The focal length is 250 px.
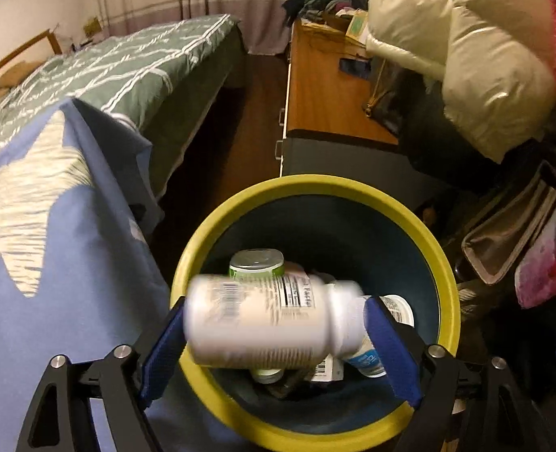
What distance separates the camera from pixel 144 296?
16.3cm

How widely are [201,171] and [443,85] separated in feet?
3.996

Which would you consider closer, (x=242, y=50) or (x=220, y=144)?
(x=220, y=144)

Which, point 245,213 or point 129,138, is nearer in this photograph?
point 245,213

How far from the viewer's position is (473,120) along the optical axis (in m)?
0.163

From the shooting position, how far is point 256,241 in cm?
24.2

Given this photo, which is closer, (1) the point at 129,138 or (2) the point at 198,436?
(2) the point at 198,436

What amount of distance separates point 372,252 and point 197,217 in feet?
3.138

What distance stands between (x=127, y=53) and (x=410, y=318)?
5.041 ft

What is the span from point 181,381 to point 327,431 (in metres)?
0.104

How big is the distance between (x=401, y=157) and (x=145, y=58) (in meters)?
1.043

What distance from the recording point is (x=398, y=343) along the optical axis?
0.071m

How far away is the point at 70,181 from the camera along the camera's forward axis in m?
0.157

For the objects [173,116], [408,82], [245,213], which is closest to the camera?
[245,213]

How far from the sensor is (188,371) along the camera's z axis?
0.129m

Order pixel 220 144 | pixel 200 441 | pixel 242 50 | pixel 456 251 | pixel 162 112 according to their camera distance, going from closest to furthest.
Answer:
pixel 200 441 → pixel 456 251 → pixel 162 112 → pixel 220 144 → pixel 242 50

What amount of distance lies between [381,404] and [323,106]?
586 mm

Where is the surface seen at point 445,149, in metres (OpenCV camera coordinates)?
(0.234, -0.110, 0.279)

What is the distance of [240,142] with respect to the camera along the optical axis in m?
1.397

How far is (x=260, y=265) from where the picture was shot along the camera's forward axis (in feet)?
0.675

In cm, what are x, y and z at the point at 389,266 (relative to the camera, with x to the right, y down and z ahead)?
(11.8, 4.2, 24.2)

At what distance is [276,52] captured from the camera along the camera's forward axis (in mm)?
2175

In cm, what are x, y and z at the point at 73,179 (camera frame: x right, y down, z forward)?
(-17.7, -4.3, 15.9)
